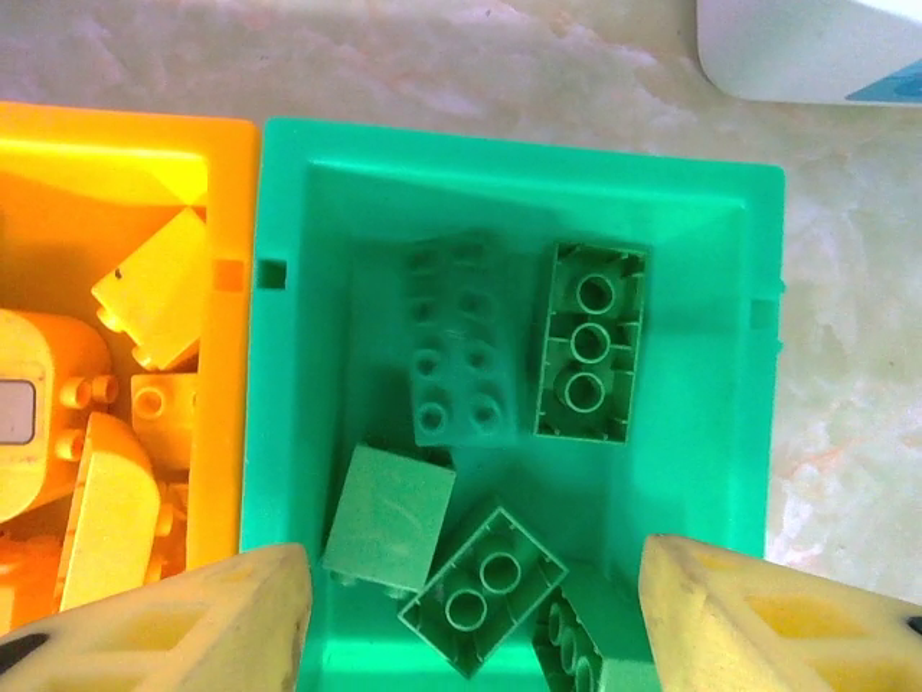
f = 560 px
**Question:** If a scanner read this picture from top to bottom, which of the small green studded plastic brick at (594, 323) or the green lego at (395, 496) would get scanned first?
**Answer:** The small green studded plastic brick.

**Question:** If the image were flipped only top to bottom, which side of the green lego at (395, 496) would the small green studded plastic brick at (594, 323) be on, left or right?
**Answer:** Right.

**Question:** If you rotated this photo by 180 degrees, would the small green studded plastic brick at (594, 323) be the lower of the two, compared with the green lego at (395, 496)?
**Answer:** Yes.

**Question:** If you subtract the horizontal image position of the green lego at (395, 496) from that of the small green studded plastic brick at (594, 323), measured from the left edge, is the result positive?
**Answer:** Yes.

